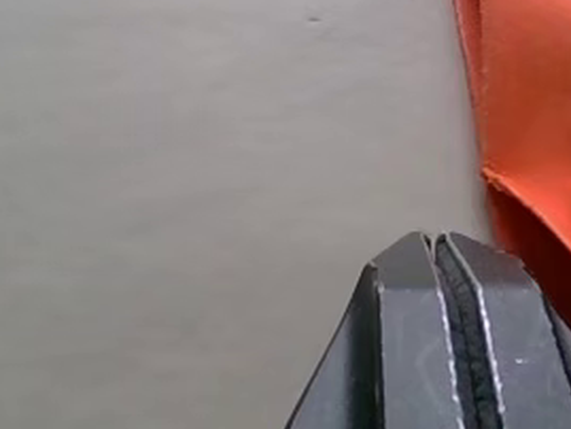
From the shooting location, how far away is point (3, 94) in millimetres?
120

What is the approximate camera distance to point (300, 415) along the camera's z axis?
0.068 meters

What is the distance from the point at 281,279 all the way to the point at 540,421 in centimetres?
4.7

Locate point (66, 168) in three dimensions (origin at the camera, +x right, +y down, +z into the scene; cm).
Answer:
(-2.9, -0.6, 11.3)

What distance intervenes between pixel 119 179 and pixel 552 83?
6.3 cm

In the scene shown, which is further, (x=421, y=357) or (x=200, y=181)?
(x=200, y=181)

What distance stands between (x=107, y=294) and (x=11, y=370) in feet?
0.044

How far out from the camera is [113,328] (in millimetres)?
100

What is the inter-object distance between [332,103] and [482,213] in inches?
1.08

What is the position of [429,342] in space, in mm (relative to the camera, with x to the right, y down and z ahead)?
(12, 11, 69)

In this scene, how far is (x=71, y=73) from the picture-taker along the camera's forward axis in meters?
0.122

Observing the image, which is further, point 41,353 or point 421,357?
point 41,353

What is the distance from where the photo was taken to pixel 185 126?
0.118 m

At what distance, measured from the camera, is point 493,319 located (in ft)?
0.231

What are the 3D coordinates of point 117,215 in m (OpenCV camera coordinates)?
(-0.021, 0.000, 0.109)

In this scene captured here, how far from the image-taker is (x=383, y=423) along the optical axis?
6.3 cm

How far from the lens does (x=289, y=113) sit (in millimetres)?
119

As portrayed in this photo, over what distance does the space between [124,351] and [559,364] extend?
0.051 m

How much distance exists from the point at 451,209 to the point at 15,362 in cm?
5.7

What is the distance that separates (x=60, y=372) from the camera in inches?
3.80
